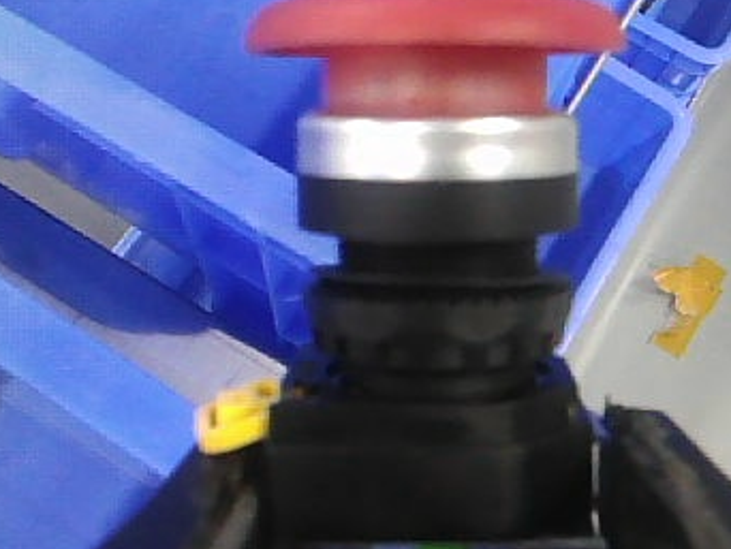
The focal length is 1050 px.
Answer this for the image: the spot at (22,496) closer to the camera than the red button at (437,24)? No
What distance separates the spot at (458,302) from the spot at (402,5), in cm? Roughly 2.9 centimeters
